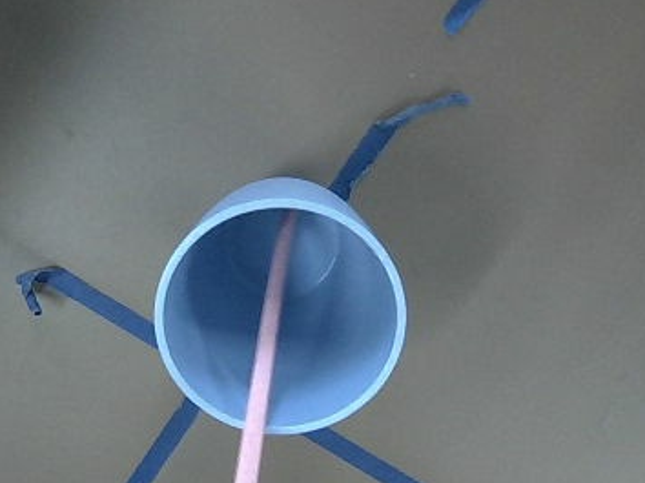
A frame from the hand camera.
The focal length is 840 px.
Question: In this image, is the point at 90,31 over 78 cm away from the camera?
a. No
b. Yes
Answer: a

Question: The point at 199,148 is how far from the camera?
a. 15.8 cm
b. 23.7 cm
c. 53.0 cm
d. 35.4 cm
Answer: d

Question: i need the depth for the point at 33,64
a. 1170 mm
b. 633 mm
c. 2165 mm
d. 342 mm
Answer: d

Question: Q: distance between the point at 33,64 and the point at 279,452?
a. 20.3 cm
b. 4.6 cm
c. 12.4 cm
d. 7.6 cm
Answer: a

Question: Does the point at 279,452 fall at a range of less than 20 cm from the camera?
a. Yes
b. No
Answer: b

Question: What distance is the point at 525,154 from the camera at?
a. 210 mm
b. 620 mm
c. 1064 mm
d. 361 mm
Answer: d

